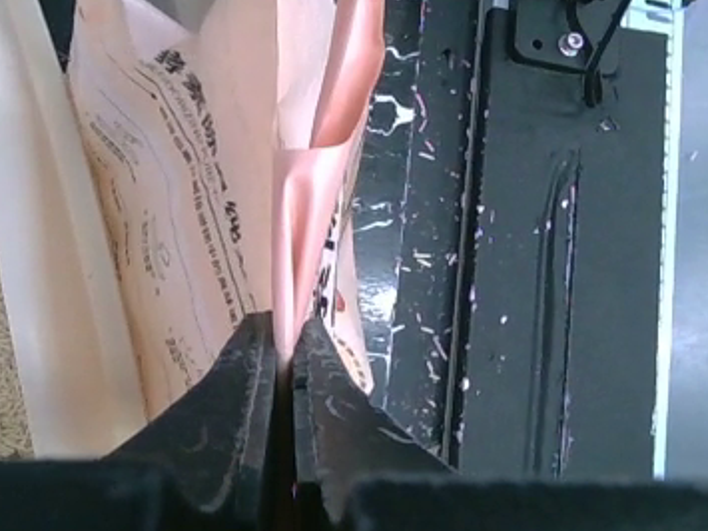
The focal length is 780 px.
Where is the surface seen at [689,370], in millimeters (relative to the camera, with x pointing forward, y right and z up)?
(480, 198, -62)

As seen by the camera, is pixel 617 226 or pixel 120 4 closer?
pixel 120 4

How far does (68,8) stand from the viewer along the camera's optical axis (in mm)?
399

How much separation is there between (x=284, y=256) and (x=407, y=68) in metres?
0.348

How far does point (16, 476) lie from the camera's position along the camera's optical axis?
0.110ft

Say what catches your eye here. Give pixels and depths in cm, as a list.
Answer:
- black rail (549,248): 46.4 cm

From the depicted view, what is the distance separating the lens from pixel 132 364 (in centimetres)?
30.3

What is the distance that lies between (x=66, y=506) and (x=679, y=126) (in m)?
0.519

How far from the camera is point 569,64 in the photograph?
1.547ft

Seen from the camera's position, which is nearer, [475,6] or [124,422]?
[124,422]

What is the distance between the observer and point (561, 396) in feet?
1.496

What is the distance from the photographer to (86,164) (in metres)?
0.313

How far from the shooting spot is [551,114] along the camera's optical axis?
0.472m

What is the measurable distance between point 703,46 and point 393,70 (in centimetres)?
21.0

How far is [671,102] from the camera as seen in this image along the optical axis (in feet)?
1.625

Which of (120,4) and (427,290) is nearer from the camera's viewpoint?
(120,4)

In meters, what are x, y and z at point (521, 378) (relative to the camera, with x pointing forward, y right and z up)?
(0.451, 0.094, -0.063)

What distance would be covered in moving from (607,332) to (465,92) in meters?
0.165
